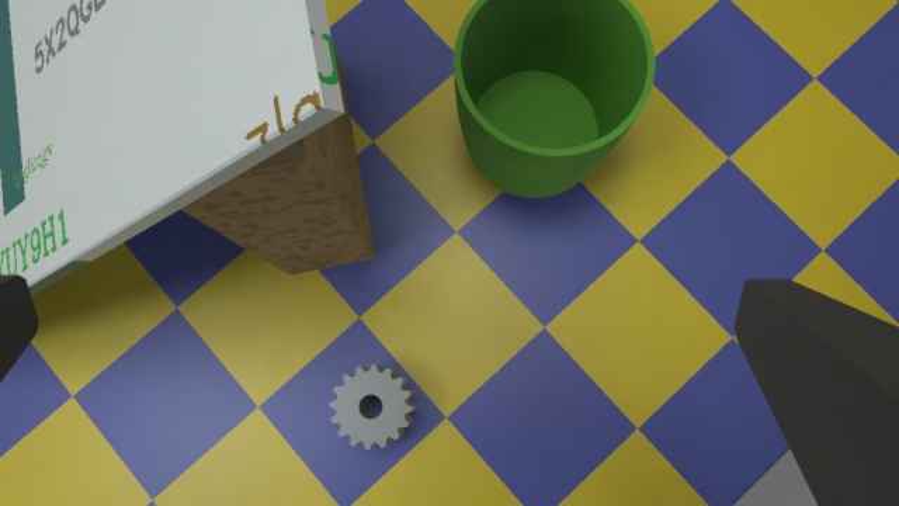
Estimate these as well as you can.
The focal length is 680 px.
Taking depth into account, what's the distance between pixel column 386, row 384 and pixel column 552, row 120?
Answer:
4.2 inches.
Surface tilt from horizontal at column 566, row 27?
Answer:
87°.
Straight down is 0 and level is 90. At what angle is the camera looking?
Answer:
11°.
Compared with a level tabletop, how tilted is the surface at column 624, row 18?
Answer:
89°.
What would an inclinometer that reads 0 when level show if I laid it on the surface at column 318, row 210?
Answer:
90°.
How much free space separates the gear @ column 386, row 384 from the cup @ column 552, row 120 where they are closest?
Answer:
2.7 inches.
